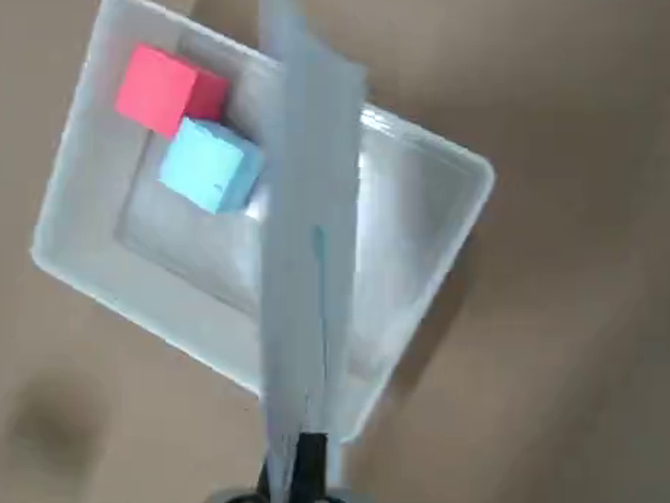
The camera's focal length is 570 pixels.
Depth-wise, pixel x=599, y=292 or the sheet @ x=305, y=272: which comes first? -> Of the sheet @ x=305, y=272 and pixel x=599, y=292, the one nearer the lens is the sheet @ x=305, y=272.
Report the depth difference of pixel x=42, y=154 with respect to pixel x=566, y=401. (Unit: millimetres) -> In this image, pixel x=42, y=154 is behind pixel x=566, y=401 by roughly 98mm.
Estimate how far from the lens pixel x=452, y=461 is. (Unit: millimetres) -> Pixel x=452, y=461 lies at roughly 523mm from the camera.
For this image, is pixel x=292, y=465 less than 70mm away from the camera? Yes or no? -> no
